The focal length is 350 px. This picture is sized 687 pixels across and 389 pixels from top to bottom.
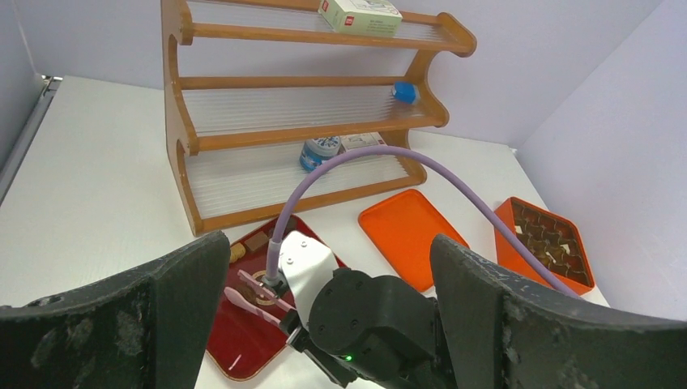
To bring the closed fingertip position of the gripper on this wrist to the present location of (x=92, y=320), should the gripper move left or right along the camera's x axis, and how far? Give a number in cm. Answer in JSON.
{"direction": "left", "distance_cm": 4.3}

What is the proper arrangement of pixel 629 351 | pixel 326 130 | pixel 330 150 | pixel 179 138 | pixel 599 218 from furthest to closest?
1. pixel 599 218
2. pixel 330 150
3. pixel 326 130
4. pixel 179 138
5. pixel 629 351

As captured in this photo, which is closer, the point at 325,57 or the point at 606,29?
the point at 325,57

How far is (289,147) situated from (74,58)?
0.419 metres

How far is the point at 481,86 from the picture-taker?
0.851 m

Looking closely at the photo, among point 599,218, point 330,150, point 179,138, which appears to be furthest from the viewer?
point 599,218

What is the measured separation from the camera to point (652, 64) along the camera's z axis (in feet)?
2.487

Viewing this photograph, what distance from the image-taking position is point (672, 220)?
2.313ft

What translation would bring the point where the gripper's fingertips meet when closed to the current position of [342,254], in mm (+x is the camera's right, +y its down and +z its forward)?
(6, 84, 463)

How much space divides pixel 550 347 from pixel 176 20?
1.474ft

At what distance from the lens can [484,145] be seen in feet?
3.285

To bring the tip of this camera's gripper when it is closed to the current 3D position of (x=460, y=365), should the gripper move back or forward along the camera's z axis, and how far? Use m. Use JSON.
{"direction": "back", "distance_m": 0.039}

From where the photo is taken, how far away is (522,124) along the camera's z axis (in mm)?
984

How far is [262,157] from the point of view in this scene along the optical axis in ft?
2.247

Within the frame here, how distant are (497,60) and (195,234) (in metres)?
0.741

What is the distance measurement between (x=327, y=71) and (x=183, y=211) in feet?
1.321

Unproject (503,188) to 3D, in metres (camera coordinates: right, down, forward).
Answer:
(0.416, -0.021, 0.901)

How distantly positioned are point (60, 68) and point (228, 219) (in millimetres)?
443

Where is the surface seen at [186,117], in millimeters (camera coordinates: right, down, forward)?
(-204, -103, 455)

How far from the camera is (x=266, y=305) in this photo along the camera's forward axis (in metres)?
0.509

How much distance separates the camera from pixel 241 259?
54.0cm

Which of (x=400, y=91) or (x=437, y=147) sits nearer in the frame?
(x=400, y=91)

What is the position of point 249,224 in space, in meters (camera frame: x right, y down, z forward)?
(-0.156, 0.046, 0.584)

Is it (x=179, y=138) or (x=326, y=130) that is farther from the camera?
(x=326, y=130)

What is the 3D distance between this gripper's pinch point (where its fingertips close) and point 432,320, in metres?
0.125

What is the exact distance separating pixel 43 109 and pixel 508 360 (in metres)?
0.801

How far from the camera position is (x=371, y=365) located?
22.8 centimetres
